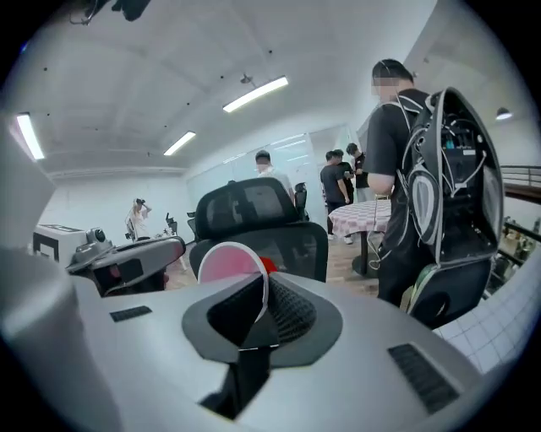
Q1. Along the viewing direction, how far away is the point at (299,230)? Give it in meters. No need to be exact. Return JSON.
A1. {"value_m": 0.4}

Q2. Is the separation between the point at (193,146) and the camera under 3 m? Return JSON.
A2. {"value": false}

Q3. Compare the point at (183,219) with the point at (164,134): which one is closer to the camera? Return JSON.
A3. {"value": "point at (164,134)"}

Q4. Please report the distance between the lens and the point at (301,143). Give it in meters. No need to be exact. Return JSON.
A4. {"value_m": 2.9}

